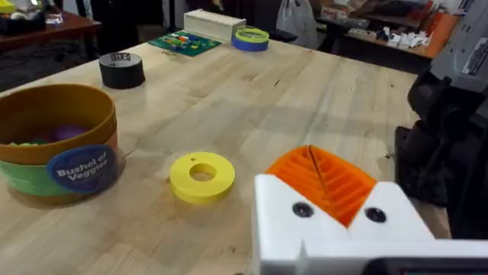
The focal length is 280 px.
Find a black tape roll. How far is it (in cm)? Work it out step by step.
Pixel: (122, 70)
Edges: (101, 73), (143, 67)
Apparent size = sqrt((143 - 101)**2 + (73 - 67)**2) = 42 px
True size ~ 8.5 cm
Depth = focal length * true size / apparent size = 280 * 8.5 / 42 = 56.7 cm
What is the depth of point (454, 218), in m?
0.38
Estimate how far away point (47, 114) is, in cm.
38.1
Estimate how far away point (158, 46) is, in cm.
82.0
